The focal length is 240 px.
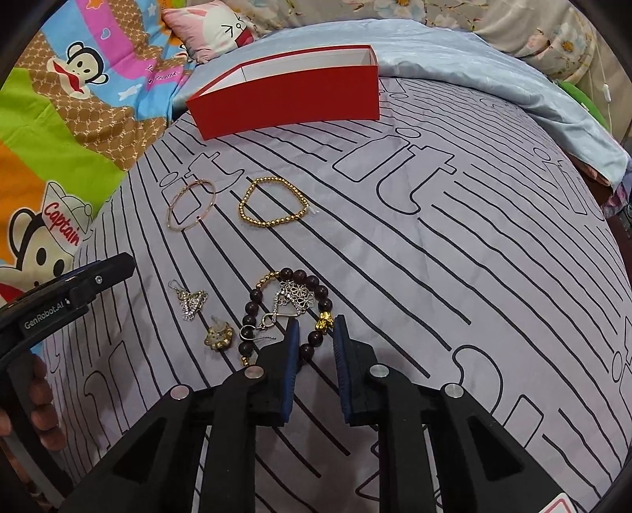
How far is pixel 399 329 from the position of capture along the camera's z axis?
0.399ft

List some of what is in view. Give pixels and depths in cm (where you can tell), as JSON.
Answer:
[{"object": "gold flower earring", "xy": [217, 336], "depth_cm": 13.3}, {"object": "silver triangular earring", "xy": [192, 304], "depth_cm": 14.9}, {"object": "blue quilt", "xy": [494, 71]}, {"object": "dark bead bracelet", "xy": [308, 347]}, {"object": "silver flower earring", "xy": [294, 296], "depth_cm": 14.2}]

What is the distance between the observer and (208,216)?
189 millimetres

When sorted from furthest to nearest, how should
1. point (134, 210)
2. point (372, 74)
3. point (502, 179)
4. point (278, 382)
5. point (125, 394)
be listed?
point (134, 210), point (372, 74), point (502, 179), point (125, 394), point (278, 382)

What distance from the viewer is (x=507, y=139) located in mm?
189

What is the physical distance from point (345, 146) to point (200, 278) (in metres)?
0.17

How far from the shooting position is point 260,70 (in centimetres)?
32.1

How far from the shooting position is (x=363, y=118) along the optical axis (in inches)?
9.13

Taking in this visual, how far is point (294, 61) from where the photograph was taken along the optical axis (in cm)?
30.4

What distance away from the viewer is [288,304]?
14.0 centimetres

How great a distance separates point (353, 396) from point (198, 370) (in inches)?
4.08

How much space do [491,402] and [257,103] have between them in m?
0.33

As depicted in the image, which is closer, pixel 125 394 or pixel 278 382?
pixel 278 382

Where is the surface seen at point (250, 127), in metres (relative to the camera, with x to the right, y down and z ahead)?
(-0.082, -0.168, 0.257)

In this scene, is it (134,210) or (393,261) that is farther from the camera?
(134,210)

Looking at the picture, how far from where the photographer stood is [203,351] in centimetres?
13.1

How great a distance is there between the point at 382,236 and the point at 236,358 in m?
0.12

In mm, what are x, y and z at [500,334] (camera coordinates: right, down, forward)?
(104, 39, 107)
